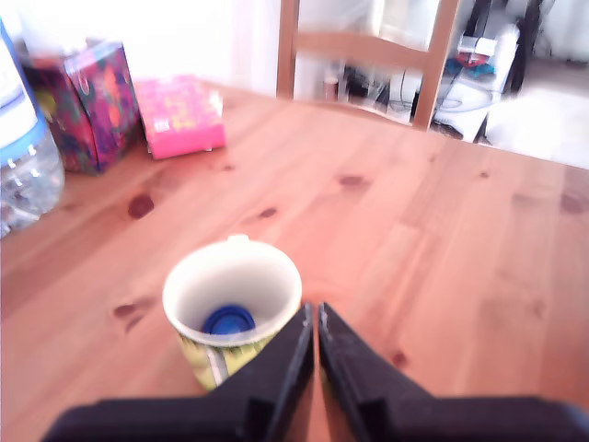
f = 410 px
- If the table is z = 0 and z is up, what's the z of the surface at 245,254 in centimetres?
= 7.0
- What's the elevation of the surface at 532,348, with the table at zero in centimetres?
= 0.0
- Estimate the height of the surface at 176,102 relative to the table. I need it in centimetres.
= 3.7
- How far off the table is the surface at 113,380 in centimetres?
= 0.0
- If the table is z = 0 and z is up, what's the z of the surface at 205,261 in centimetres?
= 7.3
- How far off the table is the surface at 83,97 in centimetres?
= 8.9
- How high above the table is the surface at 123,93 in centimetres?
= 7.1
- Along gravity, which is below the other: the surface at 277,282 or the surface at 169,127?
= surface at 169,127
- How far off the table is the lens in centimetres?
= 27.0
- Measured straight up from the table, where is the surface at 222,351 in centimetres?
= 7.1
